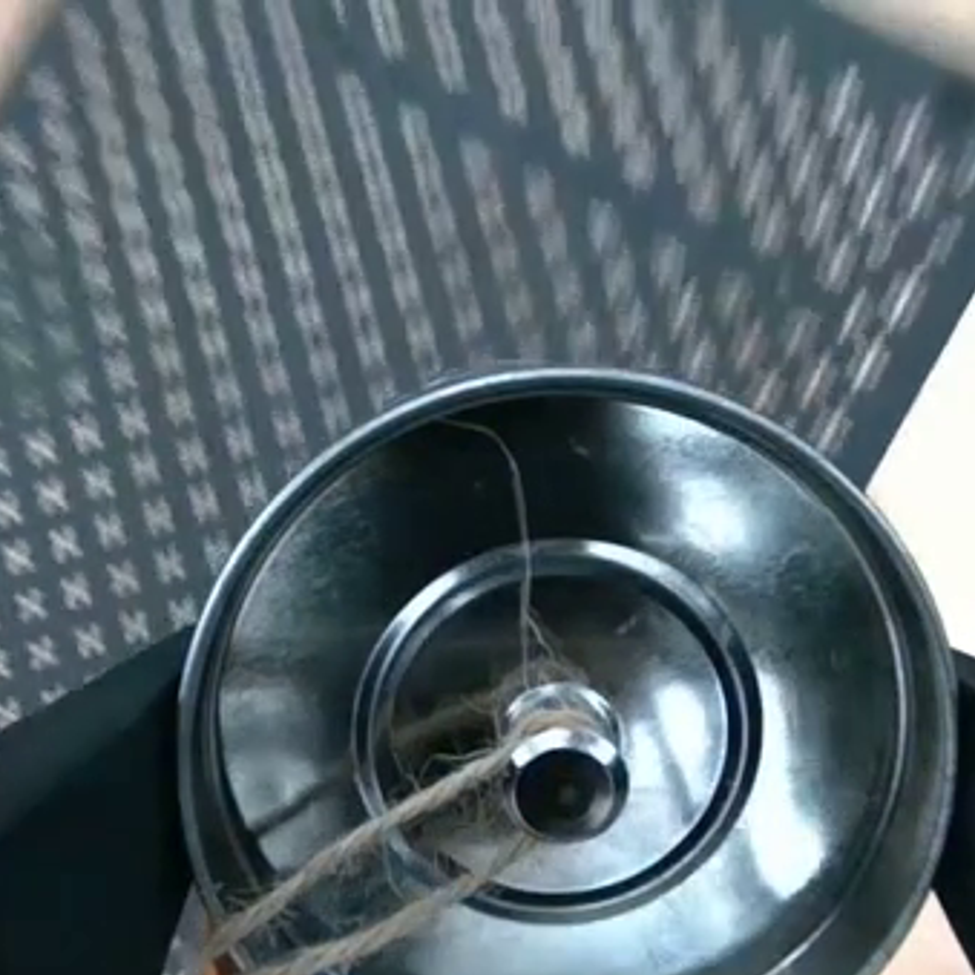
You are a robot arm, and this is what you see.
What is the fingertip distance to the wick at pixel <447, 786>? Approximately 2.6 centimetres
